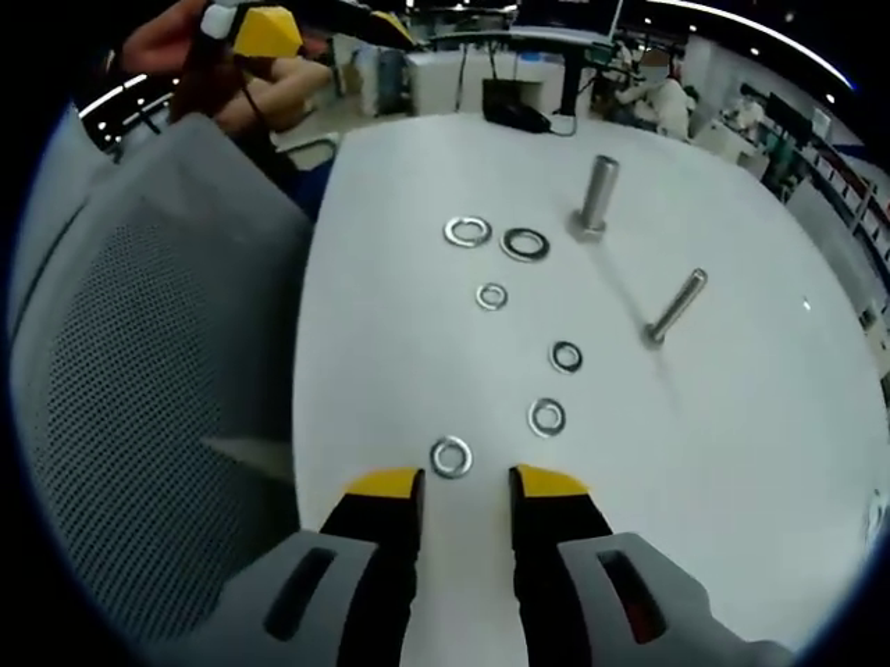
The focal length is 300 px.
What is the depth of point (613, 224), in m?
0.221
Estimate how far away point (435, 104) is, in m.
1.604
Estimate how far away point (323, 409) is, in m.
0.143
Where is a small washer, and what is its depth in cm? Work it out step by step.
Pixel: (449, 455)
Edge pixels: (430, 457), (472, 457)
Size in pixels = 472 - 430 = 42 px
True size: about 1.9 cm
Depth = focal length * true size / size in pixels = 300 * 1.9 / 42 = 13.6 cm
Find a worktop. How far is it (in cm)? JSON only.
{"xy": [390, 363], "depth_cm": 15.7}
